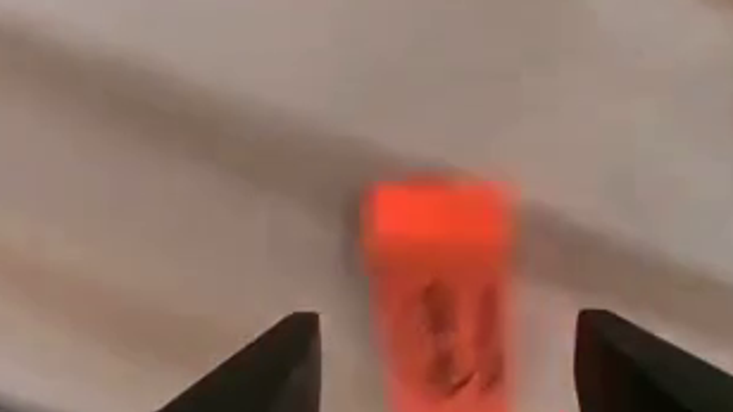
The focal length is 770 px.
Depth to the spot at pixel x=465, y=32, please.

0.107 metres

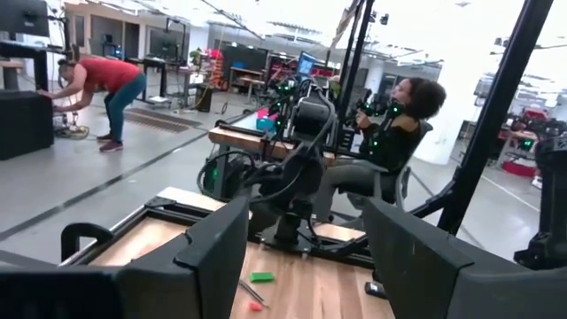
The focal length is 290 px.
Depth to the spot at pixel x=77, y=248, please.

0.596 metres

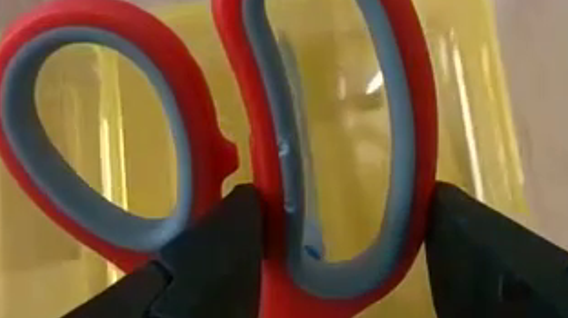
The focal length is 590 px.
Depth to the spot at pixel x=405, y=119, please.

0.095 metres

